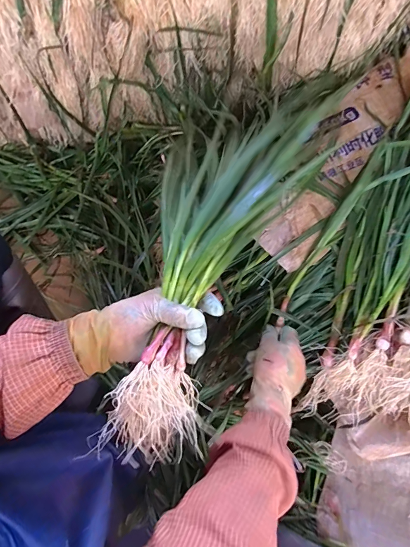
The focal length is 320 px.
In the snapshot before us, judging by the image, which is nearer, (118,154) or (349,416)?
(349,416)

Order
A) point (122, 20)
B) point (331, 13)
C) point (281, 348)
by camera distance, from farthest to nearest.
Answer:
point (122, 20), point (331, 13), point (281, 348)

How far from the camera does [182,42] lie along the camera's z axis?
0.560m

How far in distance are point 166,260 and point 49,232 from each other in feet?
1.711

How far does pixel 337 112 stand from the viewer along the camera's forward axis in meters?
0.509

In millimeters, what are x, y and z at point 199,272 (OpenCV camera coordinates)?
(-7, -1, 361)

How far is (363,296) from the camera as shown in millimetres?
445

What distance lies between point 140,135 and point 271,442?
63.1 centimetres

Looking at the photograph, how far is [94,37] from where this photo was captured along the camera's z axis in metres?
0.540

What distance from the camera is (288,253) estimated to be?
477mm

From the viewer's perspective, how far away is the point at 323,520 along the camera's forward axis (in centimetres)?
42.6

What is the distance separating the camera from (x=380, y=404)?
404 mm

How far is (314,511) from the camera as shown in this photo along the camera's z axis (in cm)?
44.2

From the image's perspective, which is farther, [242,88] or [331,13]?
[242,88]

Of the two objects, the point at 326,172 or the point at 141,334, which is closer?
the point at 141,334

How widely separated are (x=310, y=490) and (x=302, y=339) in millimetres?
214

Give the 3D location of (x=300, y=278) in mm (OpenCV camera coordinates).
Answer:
(145, 7, 489)

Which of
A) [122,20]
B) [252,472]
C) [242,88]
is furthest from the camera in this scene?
[242,88]

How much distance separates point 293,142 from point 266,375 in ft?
0.947

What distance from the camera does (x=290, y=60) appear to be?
54.0cm

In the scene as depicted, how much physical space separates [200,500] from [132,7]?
0.693 meters

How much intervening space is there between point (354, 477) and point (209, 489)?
245 mm

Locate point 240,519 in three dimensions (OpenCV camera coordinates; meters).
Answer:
(0.031, 0.215, 0.281)
